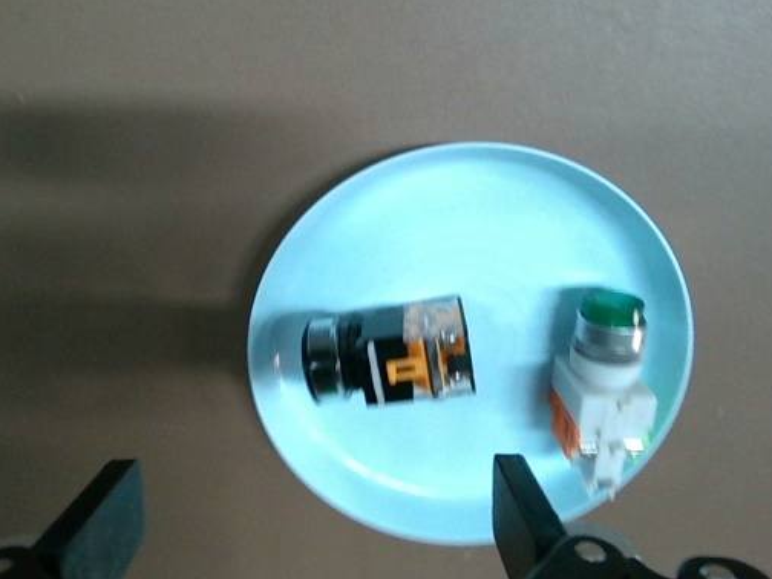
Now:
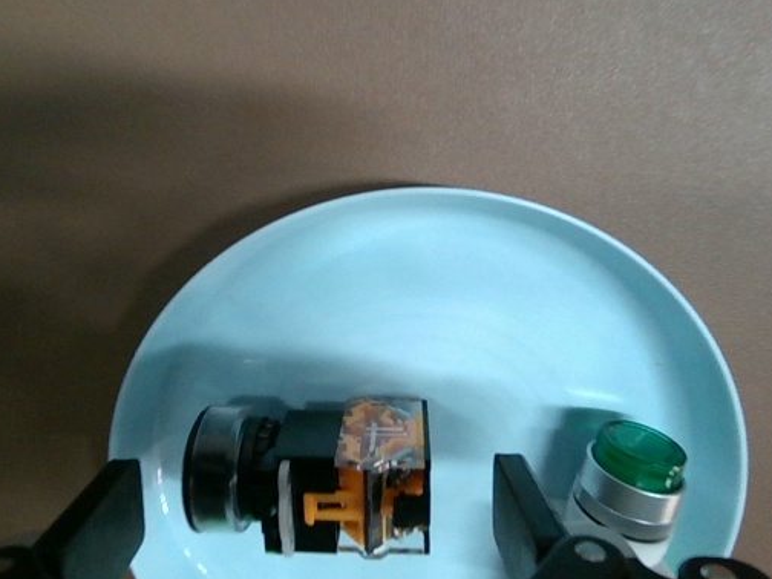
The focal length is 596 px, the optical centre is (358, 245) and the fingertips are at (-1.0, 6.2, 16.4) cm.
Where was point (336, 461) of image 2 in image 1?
[404, 339]
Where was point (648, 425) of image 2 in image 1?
[617, 288]
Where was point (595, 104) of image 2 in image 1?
[547, 69]
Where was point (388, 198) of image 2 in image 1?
[412, 157]
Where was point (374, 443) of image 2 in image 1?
[427, 325]
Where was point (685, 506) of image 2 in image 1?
[648, 337]
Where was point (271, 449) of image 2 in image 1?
[359, 337]
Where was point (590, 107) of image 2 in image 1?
[544, 72]
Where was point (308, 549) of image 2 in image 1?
[394, 399]
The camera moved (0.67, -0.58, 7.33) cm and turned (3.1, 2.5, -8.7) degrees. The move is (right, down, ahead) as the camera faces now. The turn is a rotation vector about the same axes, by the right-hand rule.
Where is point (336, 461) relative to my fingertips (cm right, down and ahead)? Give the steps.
Match in image 1: (404, 339)
Lens distortion: small
Corrected for the turn = (404, 339) rotated by (-3.1, -2.5, 8.7) degrees = (361, 376)
Shift in y = 376 - 461 = -85 px
Pixels from centre = 376 - 245 = 131 px
Depth = (focal length × move down - pixels from centre × move ahead) / shift = (596 × (-0.58) - 131 × 7.33) / (-85) = (-345.68 - 960.23) / (-85) = -1305.91 / (-85) = 15.4 cm
Right of the camera = (x - centre x) × depth / focal length = (336 - 358) × 15.4 / 596 = -0.6 cm
Down from the camera = (y - centre y) × depth / focal length = (461 - 245) × 15.4 / 596 = 5.6 cm
Offset = (right, down, depth) - fingertips = (-0.6, 5.6, 15.4) - (-1.0, 6.2, 16.4) = (0.4, -0.6, -1.0) cm
If I closed now, would that point be between the fingertips? yes
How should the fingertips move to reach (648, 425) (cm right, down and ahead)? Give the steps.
Match in image 1: (617, 288)
Lens distortion: small
Corrected for the turn = (617, 288) rotated by (-3.1, -2.5, 8.7) degrees = (577, 356)
Shift in x = 577 - 648 = -71 px
Pixels from centre = 577 - 358 = 219 px
Depth = (focal length × move right - pixels from centre × move ahead) / shift = (596 × 0.67 - 219 × 7.33) / (-71) = (399.32 - 1605.27) / (-71) = -1205.95 / (-71) = 17.0 cm
Right of the camera = (x - centre x) × depth / focal length = (648 - 358) × 17.0 / 596 = 8.3 cm
Down from the camera = (y - centre y) × depth / focal length = (425 - 245) × 17.0 / 596 = 5.1 cm
Offset = (right, down, depth) - fingertips = (8.3, 5.1, 17.0) - (-1.0, 6.2, 16.4) = (9.3, -1.1, 0.6) cm
If I closed now, would that point be between the fingertips? no
